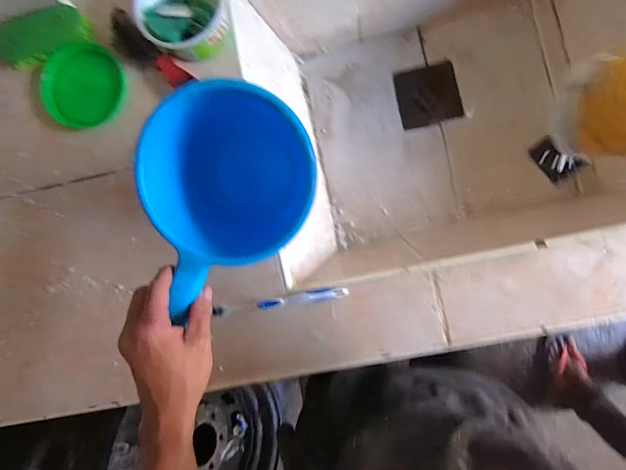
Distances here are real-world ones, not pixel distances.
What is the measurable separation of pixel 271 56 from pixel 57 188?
0.377m

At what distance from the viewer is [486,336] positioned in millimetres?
410

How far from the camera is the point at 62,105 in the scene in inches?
18.96

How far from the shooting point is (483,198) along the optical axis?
58.8 centimetres

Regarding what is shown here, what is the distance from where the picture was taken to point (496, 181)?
0.594 meters

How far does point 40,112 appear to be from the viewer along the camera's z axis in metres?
0.507

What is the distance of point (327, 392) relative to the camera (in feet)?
1.609

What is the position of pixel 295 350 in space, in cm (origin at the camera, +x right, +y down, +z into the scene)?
(-2.2, 14.4, 43.4)

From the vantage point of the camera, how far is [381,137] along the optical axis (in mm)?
608

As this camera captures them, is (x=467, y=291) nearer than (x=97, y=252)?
Yes

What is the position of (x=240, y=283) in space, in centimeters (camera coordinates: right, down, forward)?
(-9.2, 6.1, 43.6)

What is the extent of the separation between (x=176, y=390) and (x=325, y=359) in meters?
0.196

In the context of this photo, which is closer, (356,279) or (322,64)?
(356,279)

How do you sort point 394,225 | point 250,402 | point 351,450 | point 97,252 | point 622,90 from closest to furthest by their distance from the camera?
point 622,90 → point 351,450 → point 97,252 → point 394,225 → point 250,402

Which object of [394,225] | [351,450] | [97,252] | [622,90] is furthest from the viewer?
[394,225]

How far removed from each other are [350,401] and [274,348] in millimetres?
122

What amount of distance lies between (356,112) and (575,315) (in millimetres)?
443

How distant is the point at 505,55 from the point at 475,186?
0.242 meters

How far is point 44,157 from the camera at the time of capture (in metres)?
0.481

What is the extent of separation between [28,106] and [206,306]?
17.63 inches

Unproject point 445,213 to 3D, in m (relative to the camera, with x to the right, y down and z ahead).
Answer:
(0.227, -0.038, 0.595)

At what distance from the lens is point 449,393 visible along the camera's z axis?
474 mm

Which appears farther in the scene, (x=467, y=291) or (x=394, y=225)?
(x=394, y=225)
